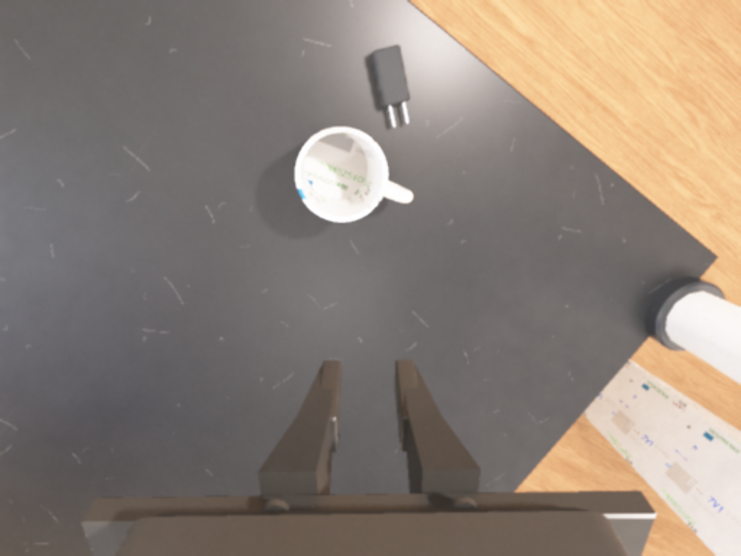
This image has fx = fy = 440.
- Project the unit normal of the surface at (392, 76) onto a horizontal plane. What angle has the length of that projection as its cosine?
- approx. 90°
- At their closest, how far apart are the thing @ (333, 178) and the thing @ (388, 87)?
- approx. 30 mm
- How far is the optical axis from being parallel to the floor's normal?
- approx. 21°
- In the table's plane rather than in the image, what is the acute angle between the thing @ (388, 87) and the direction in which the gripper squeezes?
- approx. 77°
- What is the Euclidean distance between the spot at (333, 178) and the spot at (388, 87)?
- approx. 94 mm
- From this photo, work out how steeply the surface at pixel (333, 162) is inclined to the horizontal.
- approx. 0°
